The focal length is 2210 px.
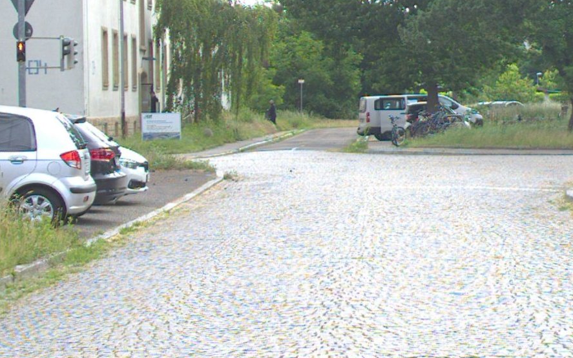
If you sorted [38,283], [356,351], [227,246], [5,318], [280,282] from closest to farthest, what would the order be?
[356,351] < [5,318] < [280,282] < [38,283] < [227,246]

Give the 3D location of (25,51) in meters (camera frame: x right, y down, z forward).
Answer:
(-8.77, -4.26, 74.96)

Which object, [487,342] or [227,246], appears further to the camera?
[227,246]

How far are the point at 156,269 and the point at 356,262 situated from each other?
1.89 m

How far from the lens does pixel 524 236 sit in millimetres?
24521

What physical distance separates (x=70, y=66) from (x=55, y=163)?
49613 mm

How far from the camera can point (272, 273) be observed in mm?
19402

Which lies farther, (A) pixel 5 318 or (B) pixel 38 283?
(B) pixel 38 283

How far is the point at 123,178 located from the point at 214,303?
11.8 metres

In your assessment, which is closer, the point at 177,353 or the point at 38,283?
the point at 177,353

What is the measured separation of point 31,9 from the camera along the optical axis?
246 ft

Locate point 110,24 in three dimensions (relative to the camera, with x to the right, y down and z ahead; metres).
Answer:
(-6.03, -5.25, 76.22)

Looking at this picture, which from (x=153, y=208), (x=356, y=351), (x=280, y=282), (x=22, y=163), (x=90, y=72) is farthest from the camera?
(x=90, y=72)

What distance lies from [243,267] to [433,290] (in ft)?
11.1

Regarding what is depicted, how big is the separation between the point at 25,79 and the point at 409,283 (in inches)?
2278

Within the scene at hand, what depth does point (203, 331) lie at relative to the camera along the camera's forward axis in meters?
14.9

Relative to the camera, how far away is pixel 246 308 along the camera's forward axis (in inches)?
639

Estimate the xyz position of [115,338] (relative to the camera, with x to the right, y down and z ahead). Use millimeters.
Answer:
(-1122, 1037, 14631)

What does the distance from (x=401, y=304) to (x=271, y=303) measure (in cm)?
100

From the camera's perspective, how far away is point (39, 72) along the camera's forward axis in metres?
75.0

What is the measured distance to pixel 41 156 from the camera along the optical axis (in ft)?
84.2

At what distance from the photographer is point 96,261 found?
22.3 meters

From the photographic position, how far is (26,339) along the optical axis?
14981 mm
